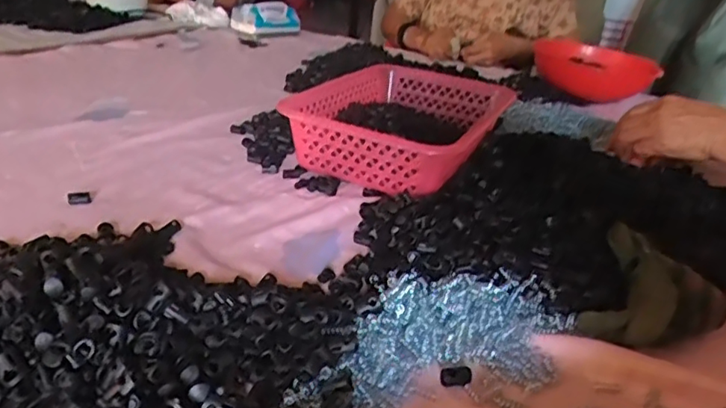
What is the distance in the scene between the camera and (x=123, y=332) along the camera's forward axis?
0.34m

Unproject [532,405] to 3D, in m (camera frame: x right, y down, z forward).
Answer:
(0.111, 0.131, 0.374)

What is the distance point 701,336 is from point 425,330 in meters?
0.23

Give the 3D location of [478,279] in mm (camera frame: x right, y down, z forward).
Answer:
(91, 60, 453)

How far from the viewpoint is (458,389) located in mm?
378

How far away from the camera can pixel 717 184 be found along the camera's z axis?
70.0 centimetres

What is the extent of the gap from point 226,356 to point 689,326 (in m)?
0.36

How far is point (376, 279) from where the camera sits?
18.33 inches

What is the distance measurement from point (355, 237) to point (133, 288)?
0.22m

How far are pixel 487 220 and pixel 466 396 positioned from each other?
0.22 metres

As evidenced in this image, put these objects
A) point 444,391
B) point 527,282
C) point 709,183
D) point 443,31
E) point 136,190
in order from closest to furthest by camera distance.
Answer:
point 444,391 → point 527,282 → point 136,190 → point 709,183 → point 443,31

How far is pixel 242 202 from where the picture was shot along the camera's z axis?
584 mm

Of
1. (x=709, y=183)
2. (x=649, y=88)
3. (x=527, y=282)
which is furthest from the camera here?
(x=649, y=88)

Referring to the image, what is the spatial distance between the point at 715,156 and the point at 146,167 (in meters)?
0.63

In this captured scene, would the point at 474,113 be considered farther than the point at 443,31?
No

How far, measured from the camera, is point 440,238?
0.51 m

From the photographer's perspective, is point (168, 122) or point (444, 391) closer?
point (444, 391)

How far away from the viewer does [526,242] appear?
0.54 metres

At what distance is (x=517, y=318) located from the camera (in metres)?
0.44

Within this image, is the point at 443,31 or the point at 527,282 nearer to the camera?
the point at 527,282

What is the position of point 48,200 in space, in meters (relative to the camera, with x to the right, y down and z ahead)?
(-0.300, -0.003, 0.547)

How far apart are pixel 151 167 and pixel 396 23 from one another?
835 millimetres

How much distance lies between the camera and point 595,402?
38.4 centimetres
